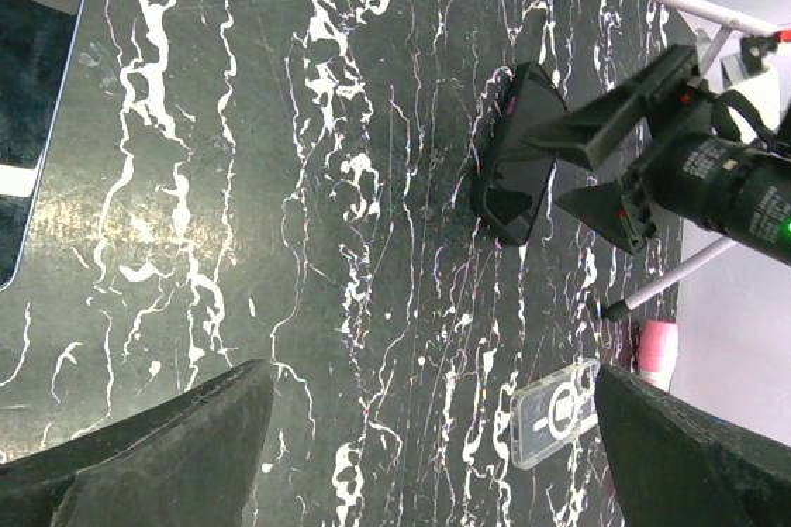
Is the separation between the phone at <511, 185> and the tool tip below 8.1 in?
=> Nope
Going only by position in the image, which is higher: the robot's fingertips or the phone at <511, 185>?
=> The phone at <511, 185>
